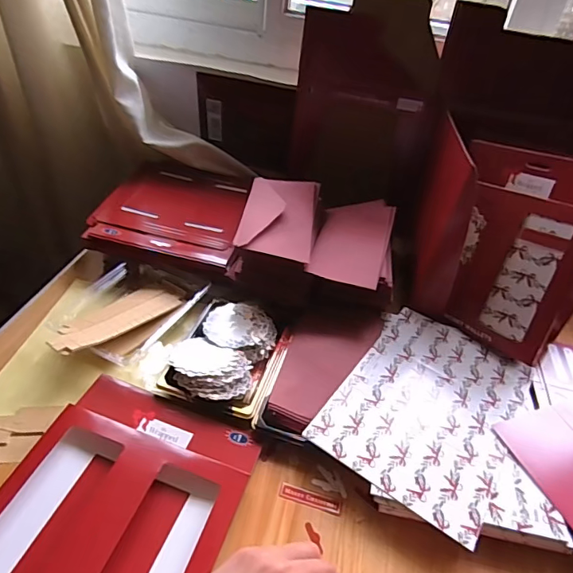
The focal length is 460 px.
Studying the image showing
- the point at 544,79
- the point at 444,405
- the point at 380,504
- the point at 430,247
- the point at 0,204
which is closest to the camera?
the point at 380,504

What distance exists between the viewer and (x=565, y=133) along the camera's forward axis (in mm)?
679

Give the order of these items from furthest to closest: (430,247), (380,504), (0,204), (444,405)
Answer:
1. (0,204)
2. (430,247)
3. (444,405)
4. (380,504)

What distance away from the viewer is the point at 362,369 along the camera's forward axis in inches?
20.89

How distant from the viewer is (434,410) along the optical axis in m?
0.498

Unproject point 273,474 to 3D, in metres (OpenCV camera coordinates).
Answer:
(-0.013, 0.186, 0.455)

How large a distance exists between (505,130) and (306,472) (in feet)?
1.891

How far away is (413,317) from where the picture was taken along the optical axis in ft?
2.032

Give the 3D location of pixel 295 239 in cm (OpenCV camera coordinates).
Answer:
(1.2, -6.1, 59.9)

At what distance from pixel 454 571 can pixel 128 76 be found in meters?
0.755

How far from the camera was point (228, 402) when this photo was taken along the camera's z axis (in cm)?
49.8

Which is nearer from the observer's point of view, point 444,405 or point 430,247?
point 444,405

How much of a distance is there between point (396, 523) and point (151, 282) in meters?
0.422

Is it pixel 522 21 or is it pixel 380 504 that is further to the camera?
pixel 522 21

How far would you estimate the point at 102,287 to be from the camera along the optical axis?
2.019 ft

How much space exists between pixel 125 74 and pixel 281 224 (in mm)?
353

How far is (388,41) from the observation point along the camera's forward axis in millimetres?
639

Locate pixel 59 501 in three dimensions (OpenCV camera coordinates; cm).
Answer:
(-20.0, 19.0, 40.7)

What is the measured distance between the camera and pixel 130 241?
0.643 m

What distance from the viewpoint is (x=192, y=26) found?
0.787 meters

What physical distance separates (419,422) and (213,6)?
0.708 m

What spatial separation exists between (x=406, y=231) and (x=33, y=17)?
0.688 meters

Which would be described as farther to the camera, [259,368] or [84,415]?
[259,368]
